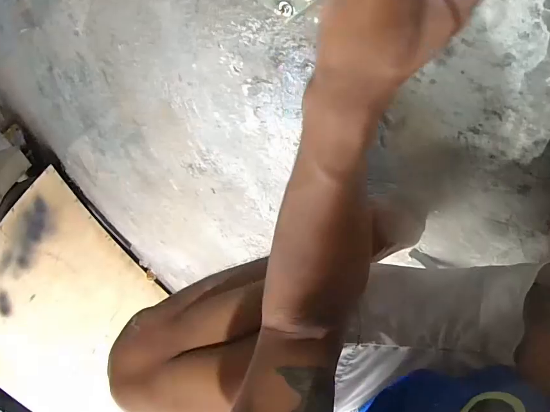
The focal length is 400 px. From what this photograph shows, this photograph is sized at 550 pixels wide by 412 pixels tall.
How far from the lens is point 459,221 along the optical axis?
1.792 feet

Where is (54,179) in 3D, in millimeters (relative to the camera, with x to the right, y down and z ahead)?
(-1081, -102, 1677)

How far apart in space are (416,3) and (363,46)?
0.037 m

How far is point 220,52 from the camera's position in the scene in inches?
23.23

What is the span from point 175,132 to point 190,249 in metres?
0.641

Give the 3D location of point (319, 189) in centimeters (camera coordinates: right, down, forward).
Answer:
(2.9, -1.0, 25.2)

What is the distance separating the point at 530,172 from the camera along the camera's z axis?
414 mm

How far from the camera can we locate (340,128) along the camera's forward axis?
221mm

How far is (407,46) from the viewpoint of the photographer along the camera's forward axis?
0.187 metres

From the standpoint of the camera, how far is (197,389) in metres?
0.363

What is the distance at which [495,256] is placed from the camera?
0.549m

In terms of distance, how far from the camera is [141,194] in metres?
1.305

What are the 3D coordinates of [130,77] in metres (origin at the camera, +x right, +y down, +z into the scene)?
(-0.345, -0.274, 0.825)

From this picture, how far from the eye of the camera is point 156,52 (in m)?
0.702
